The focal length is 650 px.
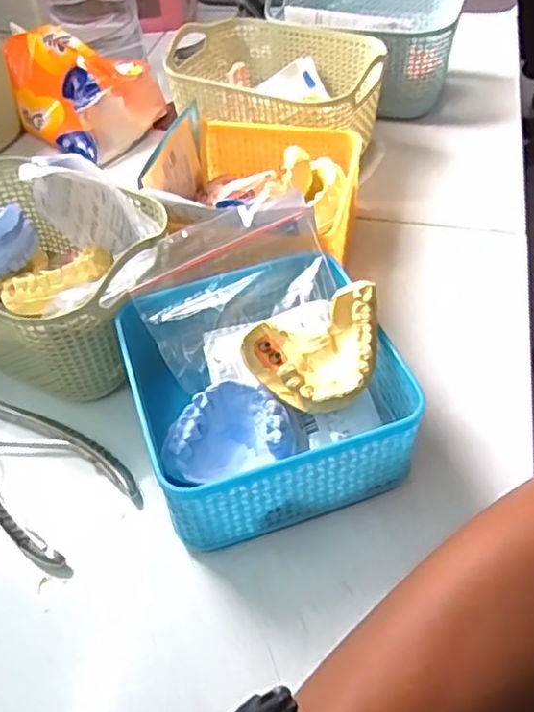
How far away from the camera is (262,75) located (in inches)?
23.21

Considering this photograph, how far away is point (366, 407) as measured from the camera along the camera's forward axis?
0.34 meters

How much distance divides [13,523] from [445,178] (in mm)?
412

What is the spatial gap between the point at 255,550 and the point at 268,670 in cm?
5.6

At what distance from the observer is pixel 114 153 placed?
0.57m

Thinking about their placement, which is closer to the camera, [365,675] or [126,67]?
[365,675]

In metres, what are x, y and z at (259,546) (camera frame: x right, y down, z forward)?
(-0.004, 0.096, 0.328)

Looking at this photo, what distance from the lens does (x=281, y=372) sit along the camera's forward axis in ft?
1.04

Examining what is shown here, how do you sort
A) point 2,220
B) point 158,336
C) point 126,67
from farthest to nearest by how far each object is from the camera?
point 126,67 > point 2,220 > point 158,336

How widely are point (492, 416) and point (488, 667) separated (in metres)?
0.17

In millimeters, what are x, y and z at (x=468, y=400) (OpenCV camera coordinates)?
(121, 27, 394)

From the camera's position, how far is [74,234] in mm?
444

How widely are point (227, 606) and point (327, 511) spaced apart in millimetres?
68

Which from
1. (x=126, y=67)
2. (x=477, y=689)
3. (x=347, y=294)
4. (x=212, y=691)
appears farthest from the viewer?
(x=126, y=67)

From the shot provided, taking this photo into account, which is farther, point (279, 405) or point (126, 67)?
point (126, 67)

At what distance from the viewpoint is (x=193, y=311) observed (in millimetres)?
360

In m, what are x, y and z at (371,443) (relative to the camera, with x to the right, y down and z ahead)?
(0.048, 0.041, 0.305)

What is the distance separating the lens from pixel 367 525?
33.4cm

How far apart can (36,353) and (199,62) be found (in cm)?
33.8

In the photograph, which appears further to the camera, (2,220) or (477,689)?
(2,220)

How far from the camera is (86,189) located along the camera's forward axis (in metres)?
0.41

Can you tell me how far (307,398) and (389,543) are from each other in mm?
85

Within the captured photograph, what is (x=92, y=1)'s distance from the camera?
58.9 centimetres
